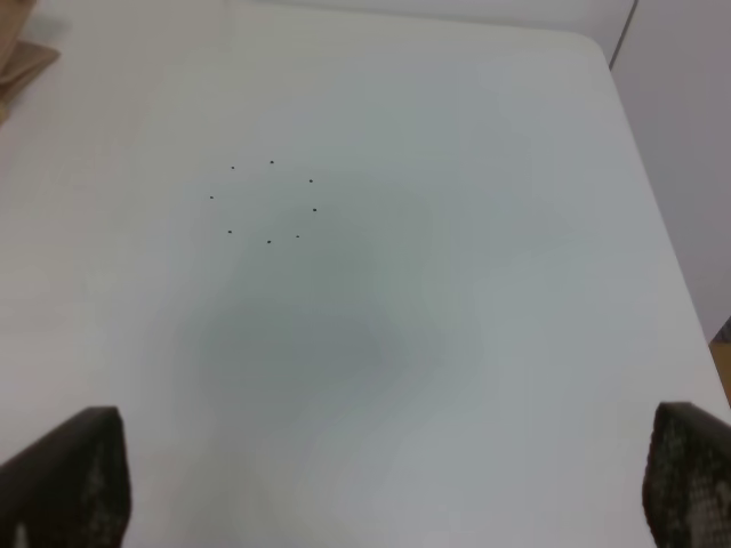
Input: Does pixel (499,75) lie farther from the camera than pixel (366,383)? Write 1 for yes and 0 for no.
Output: 1
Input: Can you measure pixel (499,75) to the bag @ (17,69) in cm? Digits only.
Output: 42
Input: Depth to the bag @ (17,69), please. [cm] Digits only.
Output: 57
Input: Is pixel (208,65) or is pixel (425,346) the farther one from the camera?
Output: pixel (208,65)
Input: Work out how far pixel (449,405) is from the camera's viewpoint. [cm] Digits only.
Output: 42
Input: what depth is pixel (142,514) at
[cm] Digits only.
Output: 36
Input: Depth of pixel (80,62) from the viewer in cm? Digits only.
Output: 60
